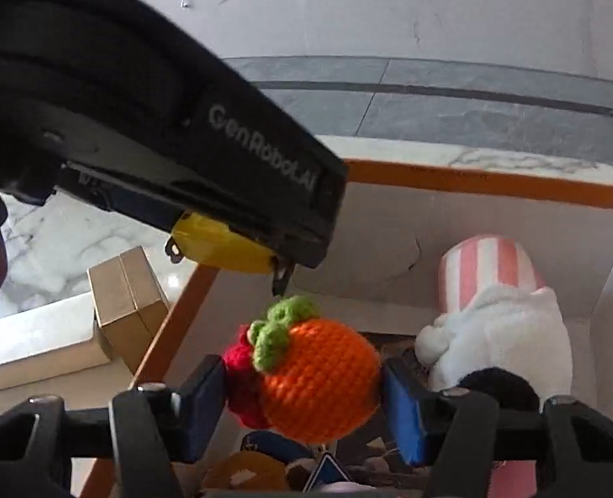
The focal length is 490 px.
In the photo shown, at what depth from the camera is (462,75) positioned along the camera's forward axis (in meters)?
1.416

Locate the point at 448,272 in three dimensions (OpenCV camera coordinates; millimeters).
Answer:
(72, 12, 243)

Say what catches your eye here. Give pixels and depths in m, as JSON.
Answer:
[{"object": "long white box", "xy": [16, 358], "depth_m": 0.302}, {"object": "orange crocheted fruit", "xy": [317, 377], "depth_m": 0.109}, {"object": "brown carton", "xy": [129, 298], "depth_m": 0.290}]

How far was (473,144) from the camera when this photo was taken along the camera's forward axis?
1.149 metres

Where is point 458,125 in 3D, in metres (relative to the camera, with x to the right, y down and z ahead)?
(0.395, -0.321, 1.221)

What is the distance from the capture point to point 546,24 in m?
1.281

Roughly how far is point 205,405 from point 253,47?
1.761 metres

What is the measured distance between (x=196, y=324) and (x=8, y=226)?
1.245 ft

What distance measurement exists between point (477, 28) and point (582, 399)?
1417 millimetres

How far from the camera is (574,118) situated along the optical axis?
1187mm

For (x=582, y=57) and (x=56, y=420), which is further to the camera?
(x=582, y=57)

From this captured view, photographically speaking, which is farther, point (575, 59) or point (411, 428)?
point (575, 59)

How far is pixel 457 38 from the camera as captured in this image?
1425mm

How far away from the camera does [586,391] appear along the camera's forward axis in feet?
0.841

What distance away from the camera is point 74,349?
0.308 metres

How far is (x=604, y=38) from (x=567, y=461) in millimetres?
1617

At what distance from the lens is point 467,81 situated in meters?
1.386

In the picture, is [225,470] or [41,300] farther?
[41,300]
